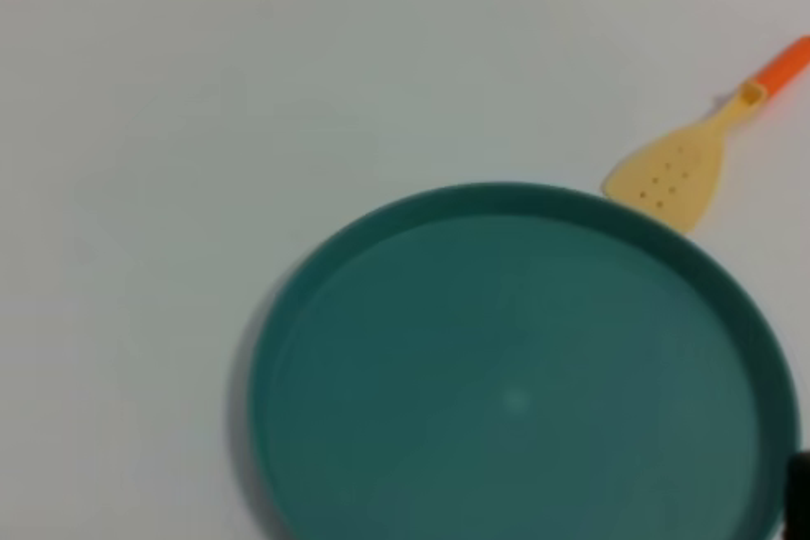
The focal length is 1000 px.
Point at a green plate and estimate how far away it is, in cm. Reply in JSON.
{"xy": [348, 418], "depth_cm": 42.0}
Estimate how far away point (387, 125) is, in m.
0.549
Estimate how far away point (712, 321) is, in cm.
45.2
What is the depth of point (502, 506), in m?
0.394
